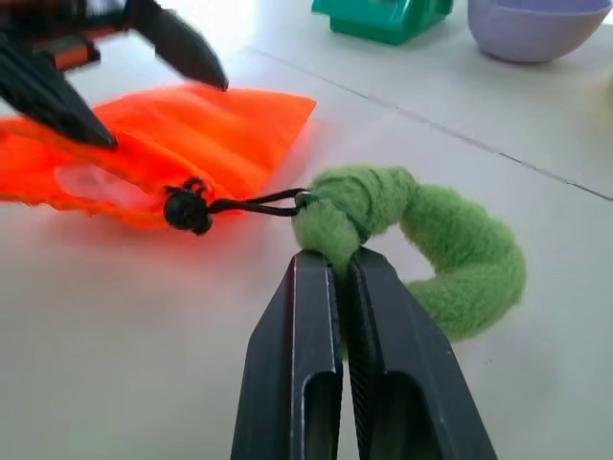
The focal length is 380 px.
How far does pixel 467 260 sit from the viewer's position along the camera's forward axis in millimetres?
105

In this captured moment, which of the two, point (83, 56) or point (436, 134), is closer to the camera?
point (83, 56)

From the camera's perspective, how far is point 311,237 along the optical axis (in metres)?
0.088

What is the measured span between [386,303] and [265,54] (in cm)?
41.6

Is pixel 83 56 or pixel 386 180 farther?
pixel 83 56

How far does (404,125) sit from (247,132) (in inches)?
5.05

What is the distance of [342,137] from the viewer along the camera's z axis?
286 millimetres

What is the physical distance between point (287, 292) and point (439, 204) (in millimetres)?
60

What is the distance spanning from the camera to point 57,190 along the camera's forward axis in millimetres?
194

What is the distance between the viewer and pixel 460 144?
0.275 m

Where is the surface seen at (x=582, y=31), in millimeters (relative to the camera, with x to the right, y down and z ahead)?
(278, -196, 370)

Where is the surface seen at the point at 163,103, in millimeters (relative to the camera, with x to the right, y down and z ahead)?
(-88, -80, 240)

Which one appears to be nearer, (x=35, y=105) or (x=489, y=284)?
(x=489, y=284)

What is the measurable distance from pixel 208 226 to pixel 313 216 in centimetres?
8.9

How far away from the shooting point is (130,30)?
0.206 metres

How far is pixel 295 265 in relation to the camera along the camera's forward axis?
79 millimetres

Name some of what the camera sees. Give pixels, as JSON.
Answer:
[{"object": "green fuzzy ring", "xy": [421, 241]}]

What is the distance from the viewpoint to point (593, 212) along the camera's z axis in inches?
8.59
